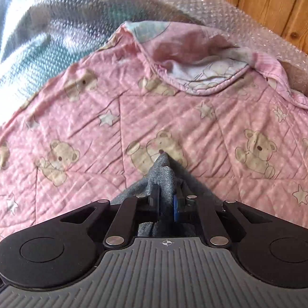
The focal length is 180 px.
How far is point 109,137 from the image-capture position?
0.234 metres

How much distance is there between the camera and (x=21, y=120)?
0.259m

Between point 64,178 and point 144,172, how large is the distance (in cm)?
10.9

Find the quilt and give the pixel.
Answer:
[94, 147]

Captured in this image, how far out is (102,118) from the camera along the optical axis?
24.8 centimetres

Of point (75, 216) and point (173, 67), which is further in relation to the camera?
point (173, 67)

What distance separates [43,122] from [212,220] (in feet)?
0.939

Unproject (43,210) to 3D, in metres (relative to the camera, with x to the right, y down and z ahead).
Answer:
(-0.149, 0.074, 0.194)

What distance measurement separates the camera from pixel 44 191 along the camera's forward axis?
8.06 inches

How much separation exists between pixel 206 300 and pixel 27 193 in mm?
262

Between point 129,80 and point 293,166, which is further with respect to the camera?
point 129,80

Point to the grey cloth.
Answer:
(163,170)

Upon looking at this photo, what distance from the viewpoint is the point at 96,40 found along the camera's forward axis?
32.6 centimetres

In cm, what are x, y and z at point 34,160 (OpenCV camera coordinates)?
(-18.2, 0.9, 22.5)

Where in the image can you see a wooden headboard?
(307, 21)

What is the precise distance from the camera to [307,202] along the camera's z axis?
0.170 m

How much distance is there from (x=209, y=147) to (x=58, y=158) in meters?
0.206

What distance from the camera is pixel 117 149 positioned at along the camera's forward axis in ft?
0.738

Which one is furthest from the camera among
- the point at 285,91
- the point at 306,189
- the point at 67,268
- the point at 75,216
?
the point at 285,91

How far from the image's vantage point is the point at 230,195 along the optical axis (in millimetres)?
189
